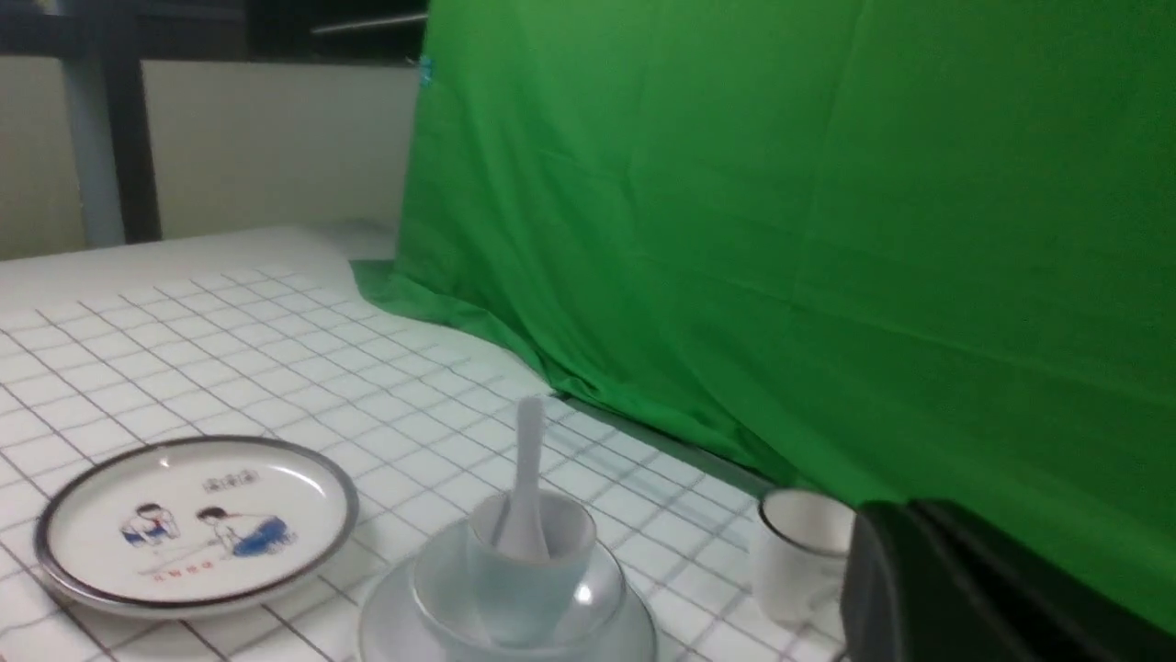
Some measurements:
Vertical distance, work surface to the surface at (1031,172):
12 inches
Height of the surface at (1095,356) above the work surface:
8 inches
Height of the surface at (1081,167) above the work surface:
12 inches
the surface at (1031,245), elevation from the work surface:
10 inches
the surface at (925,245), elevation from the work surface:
9 inches
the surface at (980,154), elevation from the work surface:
12 inches
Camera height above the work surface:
15 inches
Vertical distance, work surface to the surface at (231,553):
0 inches
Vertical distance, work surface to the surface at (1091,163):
13 inches
